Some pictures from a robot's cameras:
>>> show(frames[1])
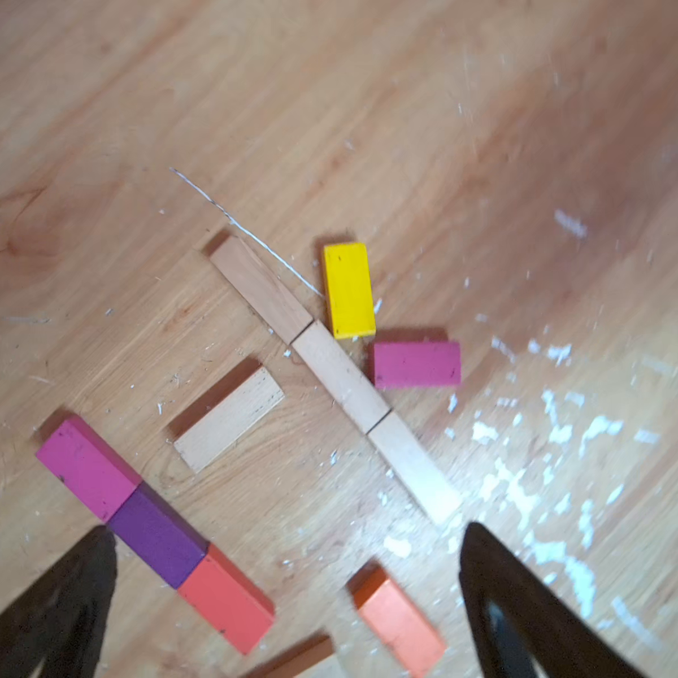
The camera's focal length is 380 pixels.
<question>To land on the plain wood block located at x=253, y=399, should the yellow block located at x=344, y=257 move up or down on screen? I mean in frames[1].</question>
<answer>down</answer>
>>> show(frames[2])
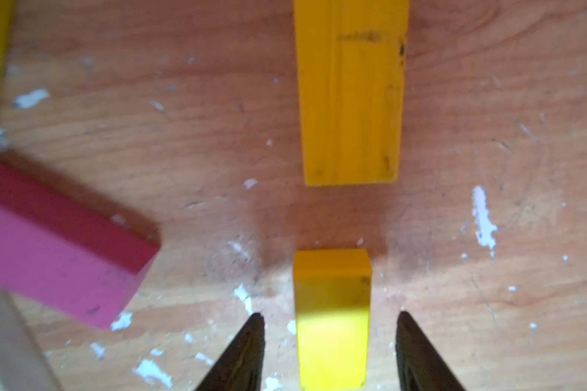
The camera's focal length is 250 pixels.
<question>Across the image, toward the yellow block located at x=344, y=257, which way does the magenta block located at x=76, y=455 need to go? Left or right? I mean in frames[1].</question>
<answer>right</answer>
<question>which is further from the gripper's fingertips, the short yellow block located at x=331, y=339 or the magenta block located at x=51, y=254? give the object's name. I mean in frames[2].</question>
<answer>magenta block</answer>
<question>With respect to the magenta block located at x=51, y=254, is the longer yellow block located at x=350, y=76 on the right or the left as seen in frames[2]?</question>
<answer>right</answer>
